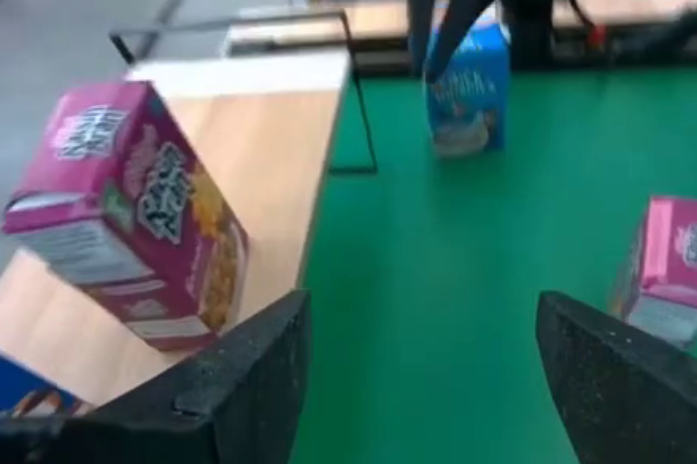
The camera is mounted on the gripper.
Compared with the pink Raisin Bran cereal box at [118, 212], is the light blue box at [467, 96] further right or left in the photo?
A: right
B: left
A
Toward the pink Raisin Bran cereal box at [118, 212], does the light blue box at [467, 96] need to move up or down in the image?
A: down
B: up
A
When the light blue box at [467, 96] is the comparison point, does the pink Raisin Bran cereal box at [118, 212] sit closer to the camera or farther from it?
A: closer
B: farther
A
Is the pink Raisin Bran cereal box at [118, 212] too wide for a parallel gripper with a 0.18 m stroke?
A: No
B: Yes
A
